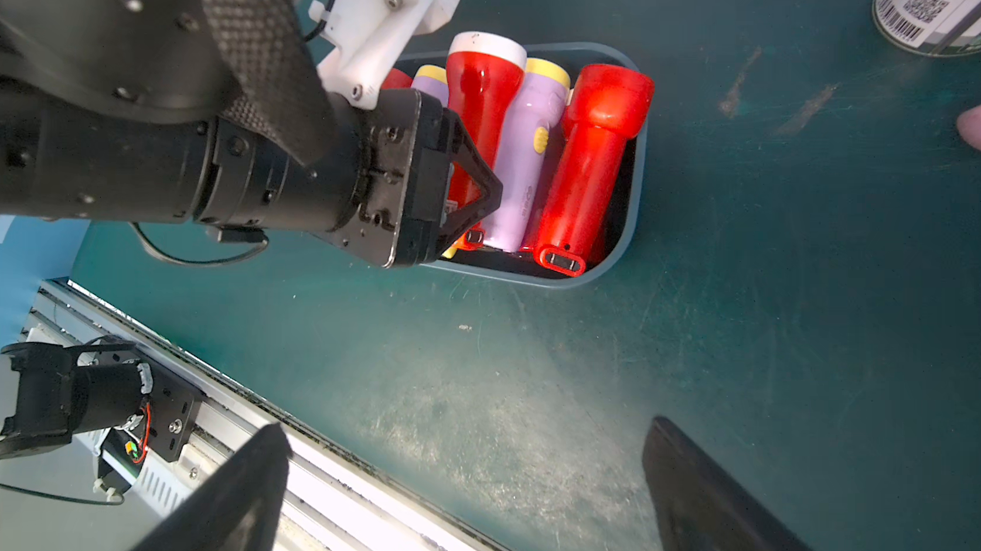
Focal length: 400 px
Estimate the sideways and vertical offset of the red flashlight at x=612, y=100 from the gripper's line of sight.
Just 92 millimeters to the right and 47 millimeters up.
Going 100 millimeters along the direction the fingers point: short of the red flashlight at x=612, y=100 still? Answer yes or no.
yes
